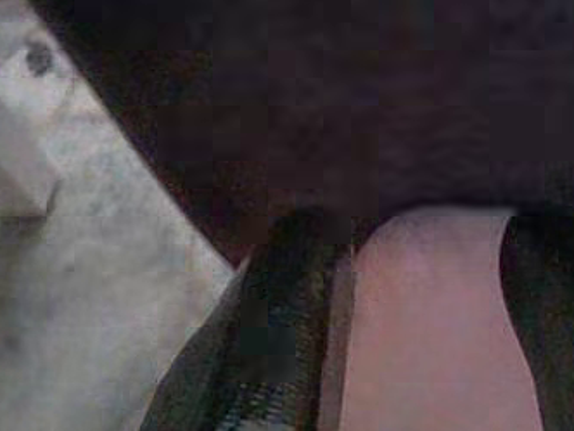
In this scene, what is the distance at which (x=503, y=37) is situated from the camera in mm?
214

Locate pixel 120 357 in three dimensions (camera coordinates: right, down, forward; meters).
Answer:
(-0.145, 0.125, 0.659)

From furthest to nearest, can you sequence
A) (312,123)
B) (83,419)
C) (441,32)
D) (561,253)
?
1. (83,419)
2. (312,123)
3. (441,32)
4. (561,253)

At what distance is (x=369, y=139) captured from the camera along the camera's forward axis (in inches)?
10.69

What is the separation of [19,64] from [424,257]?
71.4 centimetres

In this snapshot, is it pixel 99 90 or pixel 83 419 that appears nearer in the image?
pixel 99 90

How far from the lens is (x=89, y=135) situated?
80.2cm

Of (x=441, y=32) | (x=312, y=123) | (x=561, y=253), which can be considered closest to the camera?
(x=561, y=253)

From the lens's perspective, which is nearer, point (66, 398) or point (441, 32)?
point (441, 32)

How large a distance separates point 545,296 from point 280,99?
18.5 cm

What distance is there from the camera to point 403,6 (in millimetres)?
208

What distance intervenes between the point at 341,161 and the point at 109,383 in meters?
0.434

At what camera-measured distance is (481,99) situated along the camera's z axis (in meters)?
0.243

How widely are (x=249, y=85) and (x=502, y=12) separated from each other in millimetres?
92

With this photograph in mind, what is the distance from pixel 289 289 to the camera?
0.242 ft

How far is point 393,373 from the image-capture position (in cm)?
29.5

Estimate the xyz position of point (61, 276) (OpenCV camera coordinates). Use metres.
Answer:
(-0.213, 0.057, 0.714)

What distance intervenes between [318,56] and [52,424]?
19.92 inches

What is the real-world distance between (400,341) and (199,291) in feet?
1.342

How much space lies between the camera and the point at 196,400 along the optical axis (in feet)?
0.208

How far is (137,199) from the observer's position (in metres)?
0.748

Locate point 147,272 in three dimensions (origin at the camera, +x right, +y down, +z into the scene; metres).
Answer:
(-0.129, 0.053, 0.700)

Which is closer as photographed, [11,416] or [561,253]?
[561,253]
